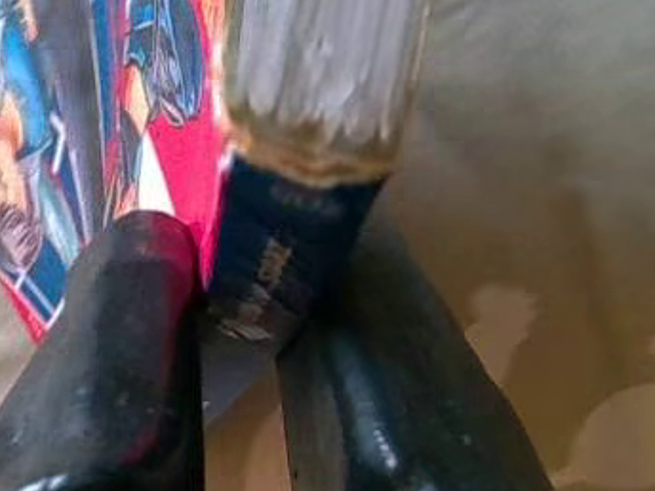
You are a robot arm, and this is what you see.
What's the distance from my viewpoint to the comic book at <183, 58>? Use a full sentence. The comic book at <183, 58> lies at roughly 10.1 centimeters from the camera.
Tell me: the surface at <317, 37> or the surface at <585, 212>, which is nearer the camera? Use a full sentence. In this photo, of the surface at <317, 37> and the surface at <585, 212>, the one closer to the camera is the surface at <317, 37>.
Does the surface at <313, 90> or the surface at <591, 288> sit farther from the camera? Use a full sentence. Between the surface at <591, 288> and the surface at <313, 90>, the one that lies farther from the camera is the surface at <591, 288>.
